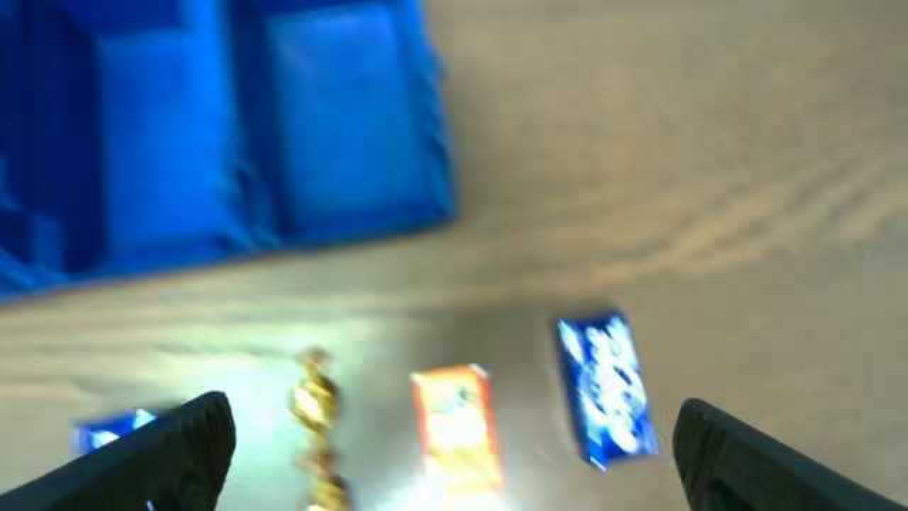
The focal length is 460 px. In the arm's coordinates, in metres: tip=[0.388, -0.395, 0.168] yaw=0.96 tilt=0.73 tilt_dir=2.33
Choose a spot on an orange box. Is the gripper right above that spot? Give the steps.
Orange box: pixel (457, 418)
Spot straight below the gripper: (409, 392)
Offset right in the picture: about 0.026 m
Offset up in the picture: about -0.012 m
Picture right, in the arm's axes = (cos(yaw), sin(yaw)) = (cos(0.96), sin(0.96)) = (0.574, 0.819)
Picture up, in the arm's axes = (-sin(yaw), cos(yaw)) = (-0.819, 0.574)
Move = offset right * picture right + offset up * picture up = 0.026 * (0.574, 0.819) + (-0.012) * (-0.819, 0.574) = (0.025, 0.014) m
Goal = tip + move = (0.388, -0.395) + (0.025, 0.014) = (0.413, -0.381) m
Distance to move = sqrt(0.025^2 + 0.014^2) = 0.029 m
Lined up (within 0.02 m)? 0.029 >= 0.02, so no
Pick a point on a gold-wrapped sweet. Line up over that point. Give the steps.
Gold-wrapped sweet: pixel (314, 409)
Spot straight below the gripper: (409, 392)
Offset right in the picture: about -0.051 m
Offset up in the picture: about -0.010 m
Picture right, in the arm's axes = (cos(yaw), sin(yaw)) = (cos(0.96), sin(0.96)) = (0.574, 0.819)
Picture up, in the arm's axes = (-sin(yaw), cos(yaw)) = (-0.819, 0.574)
Move = offset right * picture right + offset up * picture up = -0.051 * (0.574, 0.819) + (-0.010) * (-0.819, 0.574) = (-0.021, -0.048) m
Goal = tip + move = (0.388, -0.395) + (-0.021, -0.048) = (0.367, -0.443) m
Distance to move = sqrt((-0.021)^2 + (-0.048)^2) = 0.052 m
Already lined up (within 0.02 m)? 0.052 >= 0.02, so no
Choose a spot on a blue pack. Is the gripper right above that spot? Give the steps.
Blue pack: pixel (607, 386)
Spot straight below the gripper: (409, 392)
Offset right in the picture: about 0.105 m
Offset up in the picture: about 0.007 m
Picture right, in the arm's axes = (cos(yaw), sin(yaw)) = (cos(0.96), sin(0.96)) = (0.574, 0.819)
Picture up, in the arm's axes = (-sin(yaw), cos(yaw)) = (-0.819, 0.574)
Move = offset right * picture right + offset up * picture up = 0.105 * (0.574, 0.819) + 0.007 * (-0.819, 0.574) = (0.055, 0.090) m
Goal = tip + move = (0.388, -0.395) + (0.055, 0.090) = (0.443, -0.305) m
Distance to move = sqrt(0.055^2 + 0.090^2) = 0.105 m
Lined up (within 0.02 m)? 0.105 >= 0.02, so no
